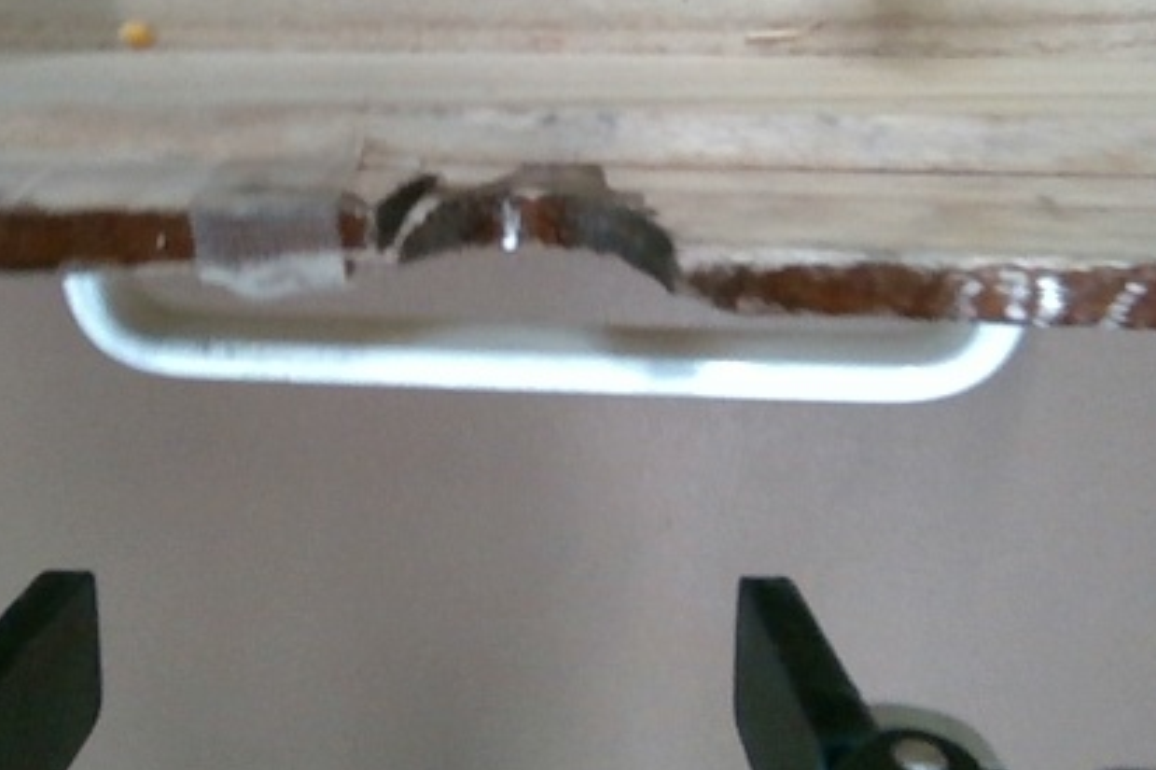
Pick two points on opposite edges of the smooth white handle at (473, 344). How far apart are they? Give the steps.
Actual size ≈ 17.0 cm
Edges: (77, 321), (988, 375)
Size in the image = √((988 − 77)² + (375 − 321)²) = 913 px
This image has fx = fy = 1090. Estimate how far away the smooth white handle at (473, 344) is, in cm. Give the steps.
Distance = focal length × actual size / size in the image = 1090 × 17.0 / 913 = 20.3 cm
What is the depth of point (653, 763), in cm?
40.2
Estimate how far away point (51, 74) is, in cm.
19.2
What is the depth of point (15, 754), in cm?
12.4
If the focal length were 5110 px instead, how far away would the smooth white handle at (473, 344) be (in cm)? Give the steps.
Distance = focal length × actual size / size in the image = 5110 × 17.0 / 913 = 95.1 cm
